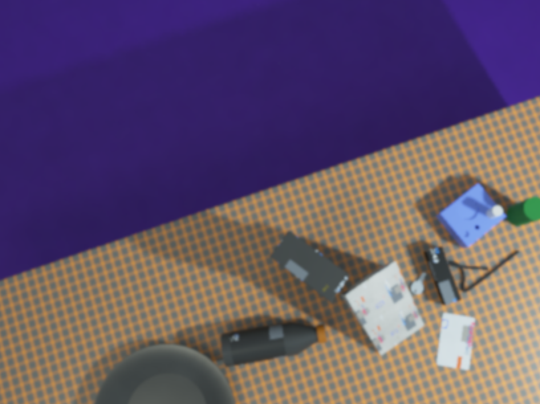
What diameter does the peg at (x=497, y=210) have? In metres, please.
0.016
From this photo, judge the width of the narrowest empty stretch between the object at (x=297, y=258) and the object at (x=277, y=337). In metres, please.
0.039
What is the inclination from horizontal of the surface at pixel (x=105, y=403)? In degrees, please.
22
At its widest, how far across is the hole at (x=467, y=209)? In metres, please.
0.036
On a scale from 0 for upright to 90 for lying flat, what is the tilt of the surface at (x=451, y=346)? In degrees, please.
90
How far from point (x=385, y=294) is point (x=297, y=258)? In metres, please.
0.161
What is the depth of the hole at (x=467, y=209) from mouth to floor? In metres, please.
0.003
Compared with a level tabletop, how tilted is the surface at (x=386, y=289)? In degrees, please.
51
